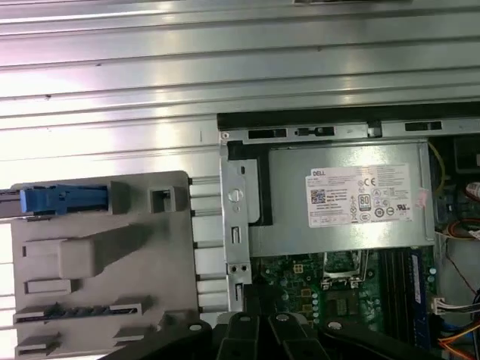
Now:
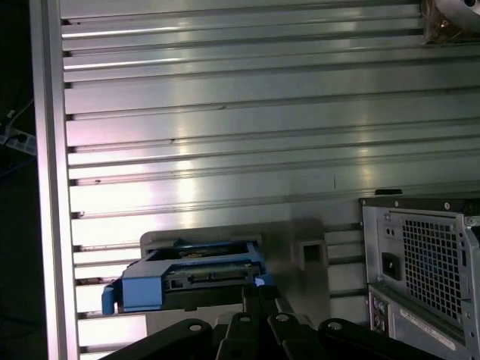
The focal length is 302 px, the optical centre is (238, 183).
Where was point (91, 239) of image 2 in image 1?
out of view
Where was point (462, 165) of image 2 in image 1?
hidden
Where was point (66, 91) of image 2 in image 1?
out of view
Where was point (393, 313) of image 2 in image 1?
hidden
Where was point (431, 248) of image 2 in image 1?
hidden
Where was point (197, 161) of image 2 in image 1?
[67, 116]
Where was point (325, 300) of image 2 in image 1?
[187, 251]
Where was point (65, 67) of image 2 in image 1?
out of view
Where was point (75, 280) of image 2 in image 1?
out of view
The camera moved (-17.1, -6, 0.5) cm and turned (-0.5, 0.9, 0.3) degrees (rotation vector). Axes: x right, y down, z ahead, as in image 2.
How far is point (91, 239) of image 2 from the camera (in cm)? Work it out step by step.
In image 1: out of view, so can't triangulate
Depth ≈ 36.0 cm
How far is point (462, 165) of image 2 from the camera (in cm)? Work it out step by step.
In image 1: hidden, so can't triangulate
Depth ≈ 37.3 cm
